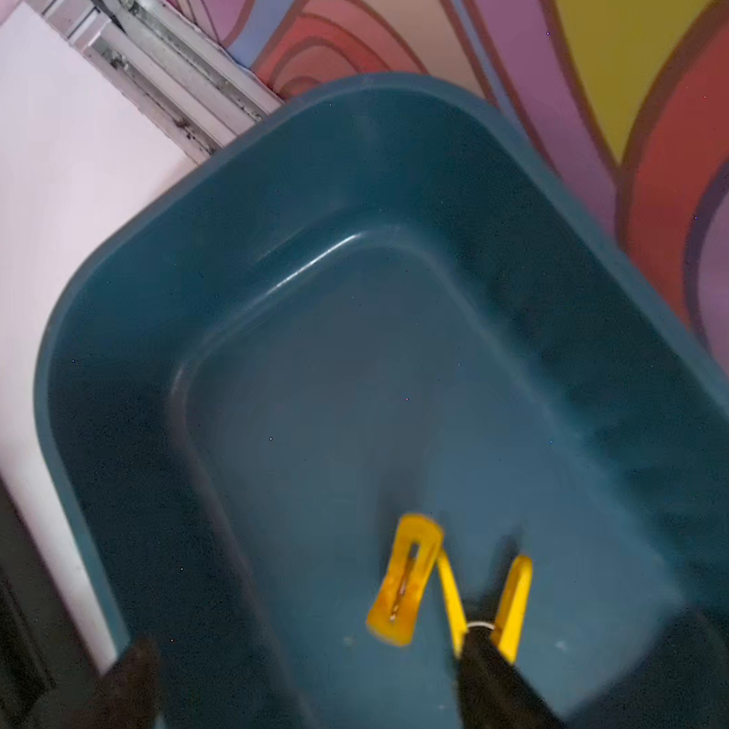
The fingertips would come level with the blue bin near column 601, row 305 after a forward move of 2.4 inches.
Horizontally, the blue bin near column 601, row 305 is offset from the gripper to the right.
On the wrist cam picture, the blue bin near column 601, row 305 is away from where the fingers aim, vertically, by 2.1 inches up.
